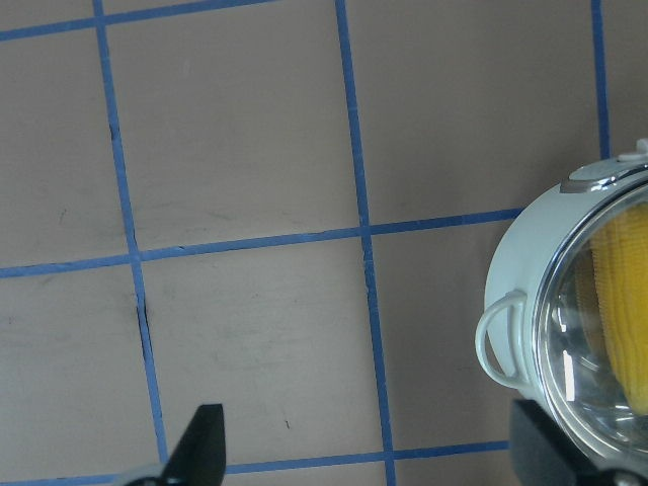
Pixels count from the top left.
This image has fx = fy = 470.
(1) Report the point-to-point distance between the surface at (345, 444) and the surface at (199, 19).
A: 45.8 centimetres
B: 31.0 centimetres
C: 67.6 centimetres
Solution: A
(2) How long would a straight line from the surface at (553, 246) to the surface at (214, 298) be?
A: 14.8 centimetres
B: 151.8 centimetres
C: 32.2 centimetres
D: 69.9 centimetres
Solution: C
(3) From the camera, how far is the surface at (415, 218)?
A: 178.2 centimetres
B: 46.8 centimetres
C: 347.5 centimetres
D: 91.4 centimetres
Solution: B
